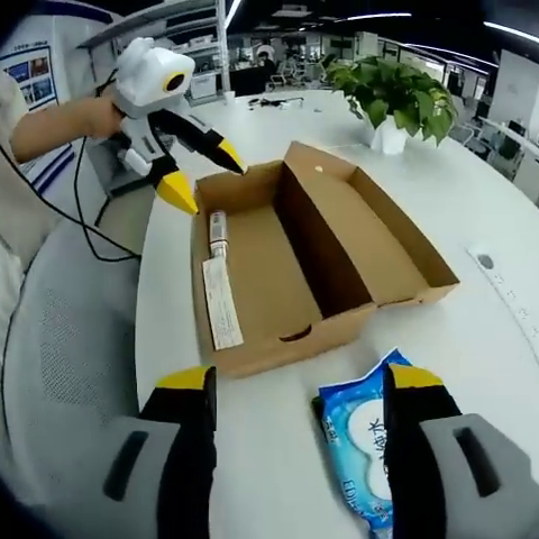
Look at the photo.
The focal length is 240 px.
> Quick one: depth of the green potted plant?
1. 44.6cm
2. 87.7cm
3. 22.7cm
1
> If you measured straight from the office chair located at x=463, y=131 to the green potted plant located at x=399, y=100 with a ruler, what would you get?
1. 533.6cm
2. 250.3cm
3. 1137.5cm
2
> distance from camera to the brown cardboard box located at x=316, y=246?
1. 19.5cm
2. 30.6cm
2
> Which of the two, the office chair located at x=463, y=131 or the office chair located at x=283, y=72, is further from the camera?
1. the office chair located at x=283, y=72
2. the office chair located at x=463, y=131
1
